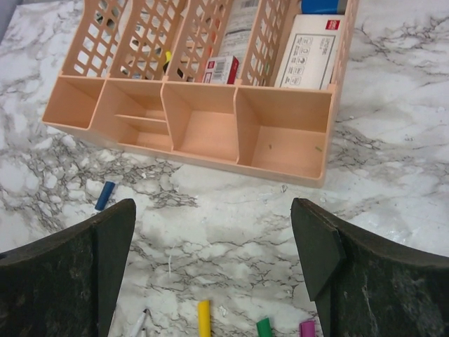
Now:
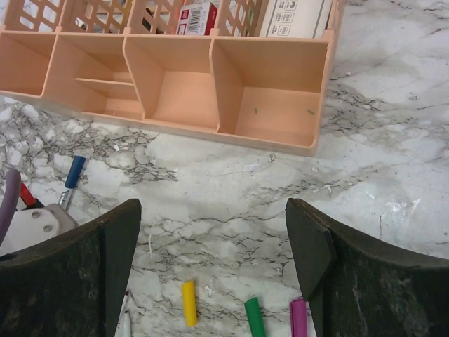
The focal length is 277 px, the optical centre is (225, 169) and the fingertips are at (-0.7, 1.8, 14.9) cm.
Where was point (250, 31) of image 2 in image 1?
[266, 79]
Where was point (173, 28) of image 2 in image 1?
[201, 75]
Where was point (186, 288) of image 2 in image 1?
[202, 307]
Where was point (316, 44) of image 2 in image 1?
[322, 94]
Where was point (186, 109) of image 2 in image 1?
[210, 143]
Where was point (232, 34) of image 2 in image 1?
[252, 83]
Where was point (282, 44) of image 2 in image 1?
[294, 93]
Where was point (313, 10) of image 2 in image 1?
[320, 66]
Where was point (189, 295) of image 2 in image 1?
[204, 314]
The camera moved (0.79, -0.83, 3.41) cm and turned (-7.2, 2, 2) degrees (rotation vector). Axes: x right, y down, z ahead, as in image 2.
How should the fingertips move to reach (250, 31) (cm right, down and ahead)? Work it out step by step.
Match in image 1: (266, 79)
Lens distortion: small
With the camera's turn undone = (266, 79) rotated by (7.2, -2, -2) degrees = (254, 38)
Disparity in y = 38 - 31 = 7 px, too small to triangulate
Depth by eye ≈ 26.8 cm
Right of the camera = (x - centre x) · depth / focal length = (250 - 225) · 26.8 / 277 = 2.4 cm
Down from the camera = (y - centre y) · depth / focal length = (31 - 169) · 26.8 / 277 = -13.4 cm
From the fingertips = (right, down, depth) - fingertips = (2.4, -13.4, 26.8) - (-0.7, 1.8, 14.9) = (3.1, -15.2, 11.9) cm
Between the fingers? no
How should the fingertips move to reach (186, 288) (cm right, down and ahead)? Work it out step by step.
Match in image 1: (202, 307)
Lens distortion: small
With the camera's turn undone = (202, 307) rotated by (7.2, -2, -2) degrees = (198, 267)
Disparity in y = 267 - 288 = -21 px
Pixels from centre = 267 - 169 = 98 px
Depth = (focal length · move down - pixels from centre · move ahead) / disparity = (277 · (-0.83) - 98 · 3.41) / (-21) = (-229.91 - 334.18) / (-21) = -564.09 / (-21) = 26.9 cm
Right of the camera = (x - centre x) · depth / focal length = (186 - 225) · 26.9 / 277 = -3.8 cm
Down from the camera = (y - centre y) · depth / focal length = (288 - 169) · 26.9 / 277 = 11.6 cm
From the fingertips = (right, down, depth) - fingertips = (-3.8, 11.6, 26.9) - (-0.7, 1.8, 14.9) = (-3.1, 9.8, 12.0) cm
Between the fingers? no
